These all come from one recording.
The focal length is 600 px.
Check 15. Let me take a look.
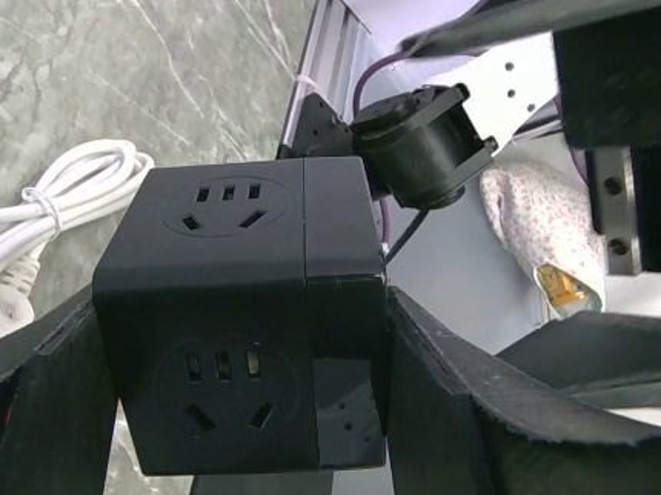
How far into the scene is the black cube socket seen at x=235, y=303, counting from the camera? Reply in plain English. It's roughly 11.6 cm from the lens.
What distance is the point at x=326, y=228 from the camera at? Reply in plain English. That's 12.7 cm.
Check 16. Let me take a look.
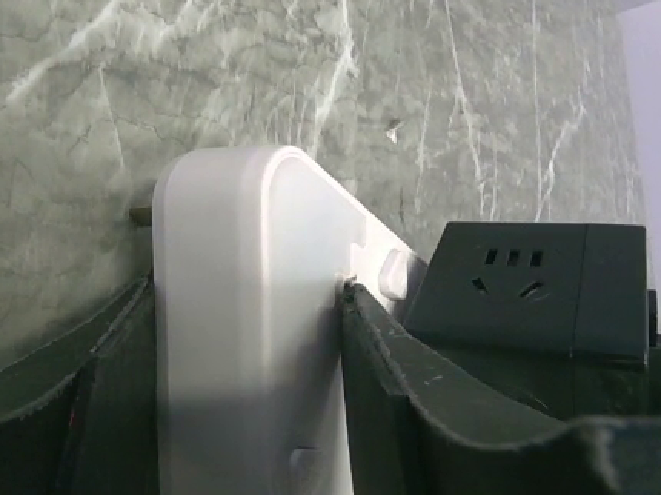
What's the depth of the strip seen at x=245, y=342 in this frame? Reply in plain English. 12.1 cm.
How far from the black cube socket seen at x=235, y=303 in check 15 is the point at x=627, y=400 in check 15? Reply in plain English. Roughly 9.7 cm.
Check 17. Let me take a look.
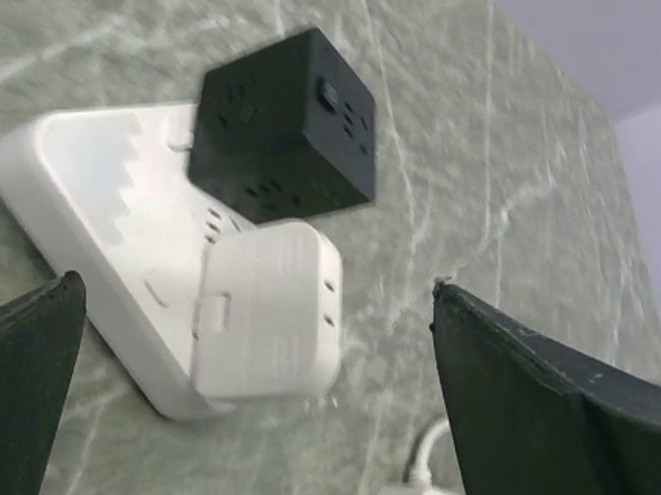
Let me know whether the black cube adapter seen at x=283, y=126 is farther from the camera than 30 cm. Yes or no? no
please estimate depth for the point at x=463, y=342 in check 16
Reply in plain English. Maybe 17.0 cm.
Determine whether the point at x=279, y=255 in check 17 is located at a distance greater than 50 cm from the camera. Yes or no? no
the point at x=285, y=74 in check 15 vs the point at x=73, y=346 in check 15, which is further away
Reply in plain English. The point at x=285, y=74 in check 15 is further.
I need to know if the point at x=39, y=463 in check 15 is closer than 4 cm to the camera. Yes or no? no
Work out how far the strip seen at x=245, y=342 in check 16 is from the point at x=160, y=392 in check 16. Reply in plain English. The distance is about 2.2 cm.
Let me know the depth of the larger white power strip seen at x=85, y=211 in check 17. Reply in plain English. The larger white power strip seen at x=85, y=211 in check 17 sits about 20.0 cm away.
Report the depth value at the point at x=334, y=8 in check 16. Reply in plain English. 24.5 cm from the camera.
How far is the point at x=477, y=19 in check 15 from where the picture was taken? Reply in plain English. The camera is 13.3 cm from the point at x=477, y=19 in check 15.
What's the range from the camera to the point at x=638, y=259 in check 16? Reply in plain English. The point at x=638, y=259 in check 16 sits about 17.8 cm away.
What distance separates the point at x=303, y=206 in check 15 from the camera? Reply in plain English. Close to 13.5 cm.
